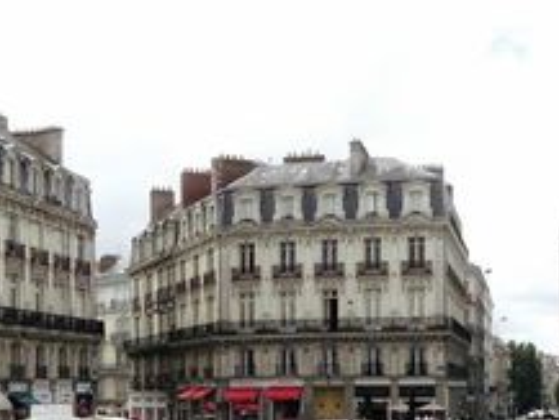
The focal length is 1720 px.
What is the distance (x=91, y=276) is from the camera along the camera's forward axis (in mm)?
81466

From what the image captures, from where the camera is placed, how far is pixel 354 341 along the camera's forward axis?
263 feet

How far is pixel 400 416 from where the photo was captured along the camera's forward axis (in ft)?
260

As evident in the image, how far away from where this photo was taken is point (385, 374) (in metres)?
79.9

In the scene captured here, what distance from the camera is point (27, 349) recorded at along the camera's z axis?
7184cm

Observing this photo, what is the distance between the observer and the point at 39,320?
7243 cm

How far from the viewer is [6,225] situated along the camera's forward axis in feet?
230

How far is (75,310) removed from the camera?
258 feet
